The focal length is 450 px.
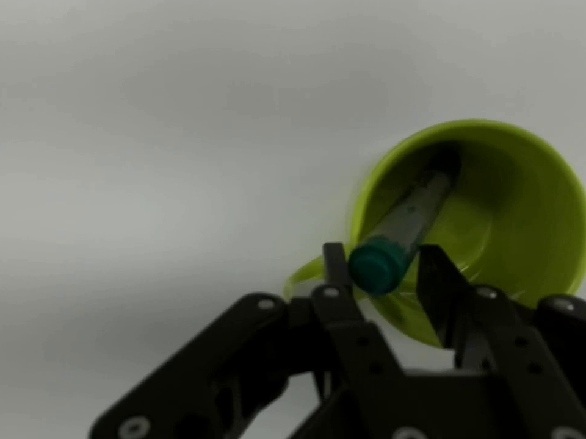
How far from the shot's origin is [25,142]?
0.904 feet

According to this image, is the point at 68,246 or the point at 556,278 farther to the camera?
the point at 68,246

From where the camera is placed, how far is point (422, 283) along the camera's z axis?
0.162 metres

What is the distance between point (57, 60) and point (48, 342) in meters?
0.173

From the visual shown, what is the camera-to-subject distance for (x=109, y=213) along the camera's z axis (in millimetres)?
274

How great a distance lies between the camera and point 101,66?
0.267 metres

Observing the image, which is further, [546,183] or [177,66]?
[177,66]

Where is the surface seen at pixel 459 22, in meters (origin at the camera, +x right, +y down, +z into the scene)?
(0.092, -0.109, 0.245)

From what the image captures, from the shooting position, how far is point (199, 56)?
26.1 cm

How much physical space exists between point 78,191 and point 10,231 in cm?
5.1

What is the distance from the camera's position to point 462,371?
9.8 centimetres

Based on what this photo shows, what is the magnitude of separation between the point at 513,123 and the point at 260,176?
145mm

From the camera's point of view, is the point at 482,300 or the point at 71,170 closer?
the point at 482,300

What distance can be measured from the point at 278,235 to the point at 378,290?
121 mm

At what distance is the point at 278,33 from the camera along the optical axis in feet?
0.839

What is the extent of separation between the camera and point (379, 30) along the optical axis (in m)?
0.250

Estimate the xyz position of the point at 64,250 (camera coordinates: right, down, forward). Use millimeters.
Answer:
(-140, 19, 279)
